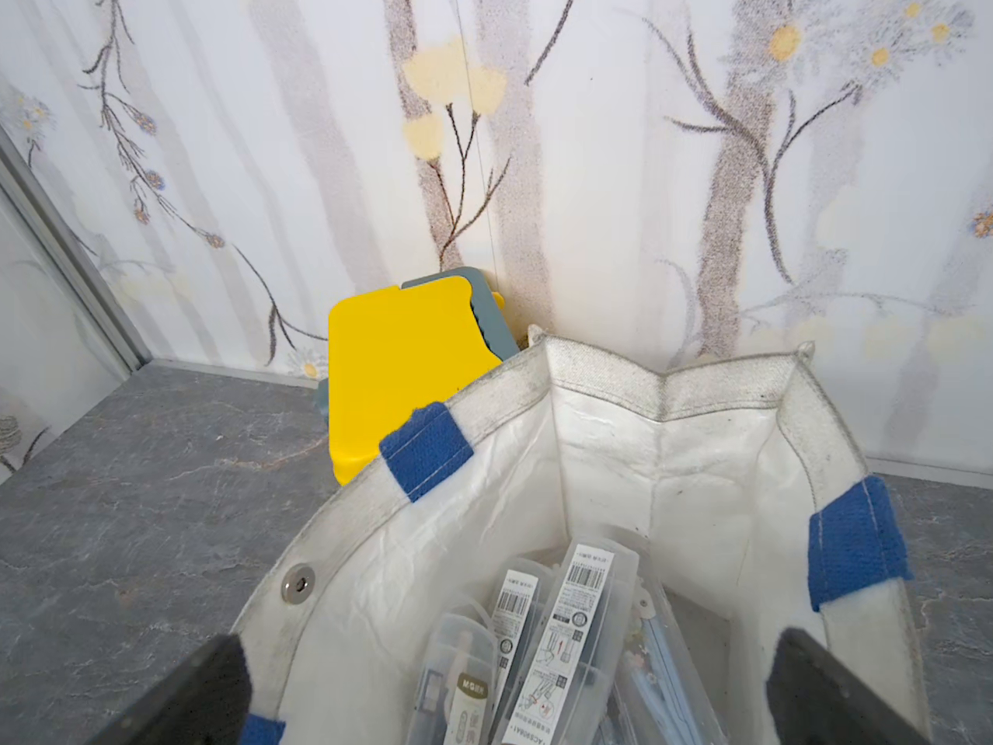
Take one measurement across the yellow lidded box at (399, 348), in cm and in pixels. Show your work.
Real span ≈ 18.1 cm
Endpoints: (329, 403), (487, 282)
Apparent span = √((487 − 329)² + (403 − 282)²) = 199 px
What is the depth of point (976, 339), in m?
0.425
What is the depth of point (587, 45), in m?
0.397
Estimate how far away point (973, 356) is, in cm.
43.3
